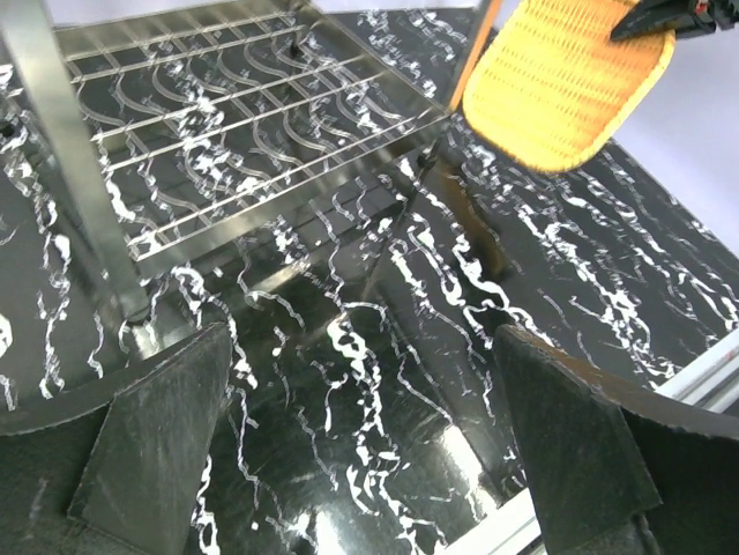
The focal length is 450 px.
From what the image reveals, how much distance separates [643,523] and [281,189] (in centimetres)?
46.2

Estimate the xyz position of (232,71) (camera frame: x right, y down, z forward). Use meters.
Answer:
(-0.180, -0.274, 0.582)

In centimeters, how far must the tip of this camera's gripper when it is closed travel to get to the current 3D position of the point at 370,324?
27.4

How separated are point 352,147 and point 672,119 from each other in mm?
489

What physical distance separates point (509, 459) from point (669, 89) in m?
0.60

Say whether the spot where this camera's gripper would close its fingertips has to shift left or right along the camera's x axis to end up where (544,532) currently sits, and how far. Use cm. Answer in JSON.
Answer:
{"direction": "right", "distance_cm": 4.5}

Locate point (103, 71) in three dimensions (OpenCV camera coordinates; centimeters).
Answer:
(-30.6, -24.1, 50.9)

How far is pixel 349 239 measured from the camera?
472 mm

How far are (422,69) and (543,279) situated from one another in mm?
389

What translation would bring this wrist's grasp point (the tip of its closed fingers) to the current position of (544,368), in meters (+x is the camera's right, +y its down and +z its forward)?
(0.045, 0.002, -0.039)

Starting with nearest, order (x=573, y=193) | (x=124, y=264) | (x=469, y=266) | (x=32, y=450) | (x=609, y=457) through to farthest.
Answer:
(x=32, y=450) < (x=609, y=457) < (x=124, y=264) < (x=469, y=266) < (x=573, y=193)

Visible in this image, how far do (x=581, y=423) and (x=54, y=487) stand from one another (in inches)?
3.65

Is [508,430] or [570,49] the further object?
[570,49]

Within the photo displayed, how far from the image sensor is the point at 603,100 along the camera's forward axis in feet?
1.62

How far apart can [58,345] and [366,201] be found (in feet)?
1.05

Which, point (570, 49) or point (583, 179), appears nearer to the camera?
point (570, 49)

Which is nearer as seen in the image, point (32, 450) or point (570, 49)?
point (32, 450)

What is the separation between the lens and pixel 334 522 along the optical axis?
1.066ft

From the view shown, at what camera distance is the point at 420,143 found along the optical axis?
1.671ft

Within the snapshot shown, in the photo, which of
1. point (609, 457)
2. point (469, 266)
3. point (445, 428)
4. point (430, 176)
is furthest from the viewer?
point (430, 176)

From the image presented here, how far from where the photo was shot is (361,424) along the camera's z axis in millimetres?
369

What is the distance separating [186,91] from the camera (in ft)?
1.77

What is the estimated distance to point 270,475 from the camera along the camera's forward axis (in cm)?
33.2

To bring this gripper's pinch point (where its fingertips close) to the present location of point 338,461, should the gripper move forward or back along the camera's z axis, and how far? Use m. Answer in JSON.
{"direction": "forward", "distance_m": 0.200}

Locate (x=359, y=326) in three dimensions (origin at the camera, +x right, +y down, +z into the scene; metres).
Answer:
(-0.011, 0.041, 0.419)

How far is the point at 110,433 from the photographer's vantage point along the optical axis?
7.8 cm

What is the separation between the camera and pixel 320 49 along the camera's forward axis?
2.142 feet
